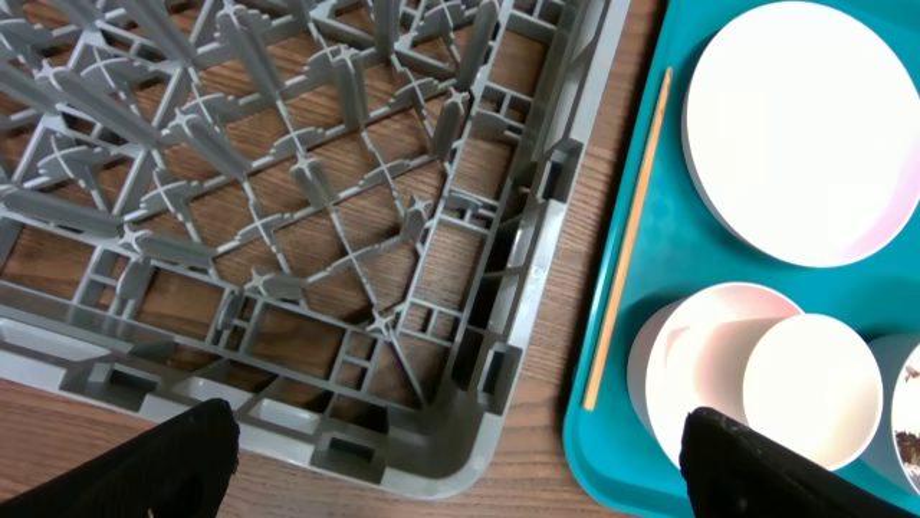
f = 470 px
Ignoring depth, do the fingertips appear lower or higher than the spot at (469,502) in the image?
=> higher
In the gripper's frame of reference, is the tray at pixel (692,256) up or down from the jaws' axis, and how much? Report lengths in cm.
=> 6.6 centimeters down
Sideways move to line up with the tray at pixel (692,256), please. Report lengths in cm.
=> 15.8 centimeters right
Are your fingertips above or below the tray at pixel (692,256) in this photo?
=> below
